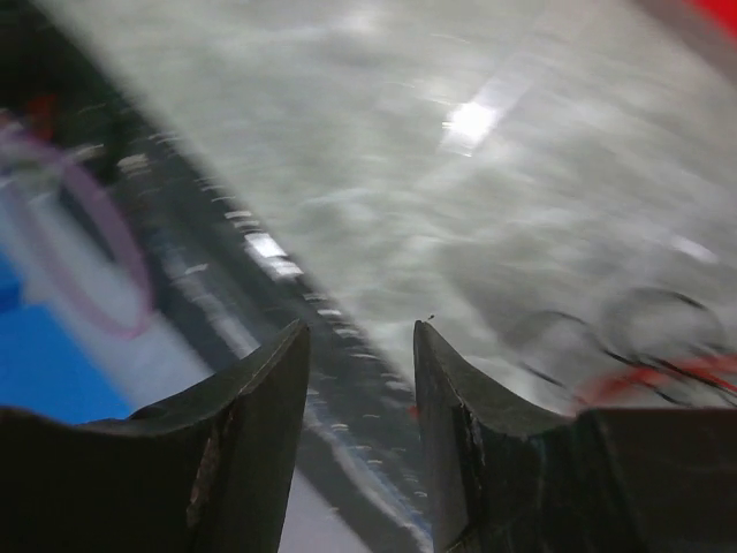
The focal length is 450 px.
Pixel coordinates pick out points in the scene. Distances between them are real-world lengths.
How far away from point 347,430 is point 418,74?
0.630ft

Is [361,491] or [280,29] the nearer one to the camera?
[280,29]

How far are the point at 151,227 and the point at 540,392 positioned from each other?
0.803 feet

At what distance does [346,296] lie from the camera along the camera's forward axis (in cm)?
23.1

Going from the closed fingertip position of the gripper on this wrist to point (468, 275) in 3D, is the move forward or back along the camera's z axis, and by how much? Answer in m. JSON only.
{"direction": "forward", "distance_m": 0.045}

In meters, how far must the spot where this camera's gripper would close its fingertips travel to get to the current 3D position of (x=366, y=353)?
0.09

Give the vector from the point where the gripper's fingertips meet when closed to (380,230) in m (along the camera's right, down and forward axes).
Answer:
(0.007, -0.038, 0.058)

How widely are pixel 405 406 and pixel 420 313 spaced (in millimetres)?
55

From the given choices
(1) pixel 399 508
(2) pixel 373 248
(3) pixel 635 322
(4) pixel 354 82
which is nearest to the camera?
(3) pixel 635 322

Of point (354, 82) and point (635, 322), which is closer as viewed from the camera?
point (635, 322)

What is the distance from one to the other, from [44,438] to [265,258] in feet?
0.71

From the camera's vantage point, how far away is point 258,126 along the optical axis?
221 mm

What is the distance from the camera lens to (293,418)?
0.12 metres

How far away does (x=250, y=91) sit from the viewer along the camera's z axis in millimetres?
216

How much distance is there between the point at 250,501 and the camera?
0.08 m

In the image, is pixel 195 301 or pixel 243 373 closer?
pixel 243 373

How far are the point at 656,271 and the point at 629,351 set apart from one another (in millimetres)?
34

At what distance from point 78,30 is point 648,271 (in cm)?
32.0

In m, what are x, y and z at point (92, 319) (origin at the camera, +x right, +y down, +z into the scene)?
(-0.230, 0.037, 0.362)

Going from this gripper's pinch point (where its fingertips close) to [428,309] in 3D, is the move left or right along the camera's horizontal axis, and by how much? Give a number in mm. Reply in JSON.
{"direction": "right", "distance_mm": 29}

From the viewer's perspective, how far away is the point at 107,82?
26.2 cm

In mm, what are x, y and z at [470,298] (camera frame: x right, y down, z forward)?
(40, 11, 197)

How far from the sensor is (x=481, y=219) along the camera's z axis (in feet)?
0.60

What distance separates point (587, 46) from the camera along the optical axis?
145 mm

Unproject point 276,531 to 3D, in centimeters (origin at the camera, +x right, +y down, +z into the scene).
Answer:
(-2.3, 6.0, 10.4)

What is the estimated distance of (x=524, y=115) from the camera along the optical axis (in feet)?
0.53

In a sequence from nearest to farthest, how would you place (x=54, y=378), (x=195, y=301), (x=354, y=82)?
(x=354, y=82) → (x=195, y=301) → (x=54, y=378)
